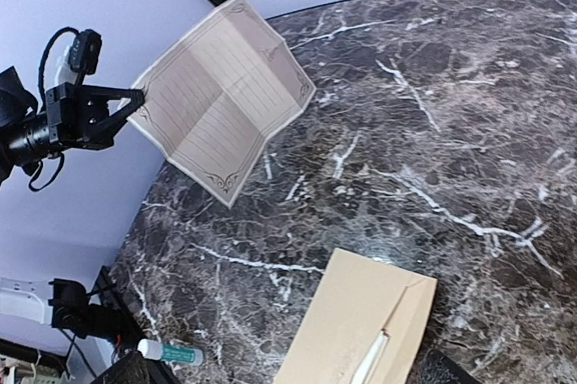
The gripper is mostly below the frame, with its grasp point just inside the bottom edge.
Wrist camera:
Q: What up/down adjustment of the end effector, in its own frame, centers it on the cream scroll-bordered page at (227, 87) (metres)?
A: 0.035 m up
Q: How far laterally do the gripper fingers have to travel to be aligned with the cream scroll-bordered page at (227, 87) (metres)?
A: 0.070 m left
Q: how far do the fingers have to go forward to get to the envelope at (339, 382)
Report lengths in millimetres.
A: 126 mm
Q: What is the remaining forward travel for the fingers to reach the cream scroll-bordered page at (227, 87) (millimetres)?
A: 371 mm
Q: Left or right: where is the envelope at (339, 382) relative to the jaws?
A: right
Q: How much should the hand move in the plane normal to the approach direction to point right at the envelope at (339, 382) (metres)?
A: 0.053 m right, 0.195 m down
